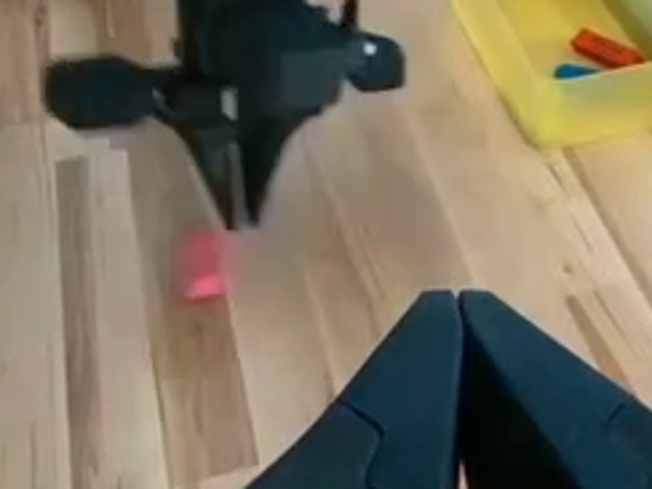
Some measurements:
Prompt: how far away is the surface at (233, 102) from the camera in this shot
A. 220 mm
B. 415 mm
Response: B

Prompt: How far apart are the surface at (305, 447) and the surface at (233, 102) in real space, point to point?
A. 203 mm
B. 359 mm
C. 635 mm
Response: B

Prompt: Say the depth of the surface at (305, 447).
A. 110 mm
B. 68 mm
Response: B

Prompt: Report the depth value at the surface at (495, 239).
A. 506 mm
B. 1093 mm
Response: A

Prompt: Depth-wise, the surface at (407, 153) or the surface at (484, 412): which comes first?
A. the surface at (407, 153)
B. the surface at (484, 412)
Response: B

